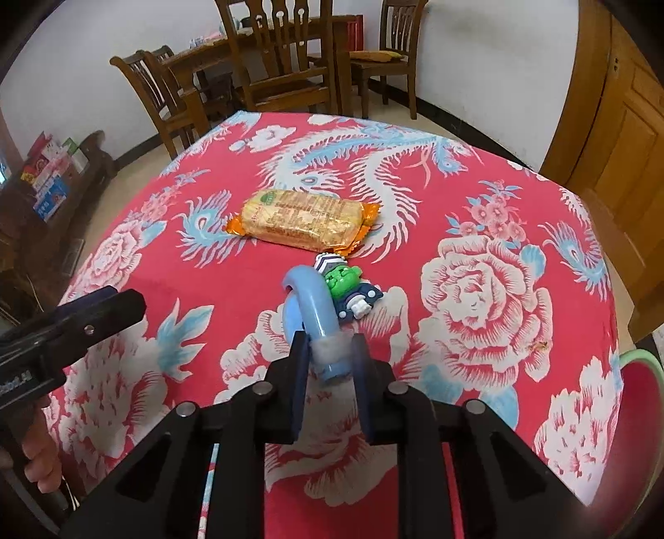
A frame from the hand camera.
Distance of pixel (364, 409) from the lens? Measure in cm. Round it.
7 centimeters

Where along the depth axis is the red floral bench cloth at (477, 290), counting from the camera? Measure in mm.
152 millimeters

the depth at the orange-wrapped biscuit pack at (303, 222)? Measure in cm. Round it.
17 centimeters

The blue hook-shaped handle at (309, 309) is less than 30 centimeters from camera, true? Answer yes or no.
yes

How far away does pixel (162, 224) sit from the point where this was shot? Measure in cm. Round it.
22 centimeters

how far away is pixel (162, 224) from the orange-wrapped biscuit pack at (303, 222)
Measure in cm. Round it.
17 centimeters

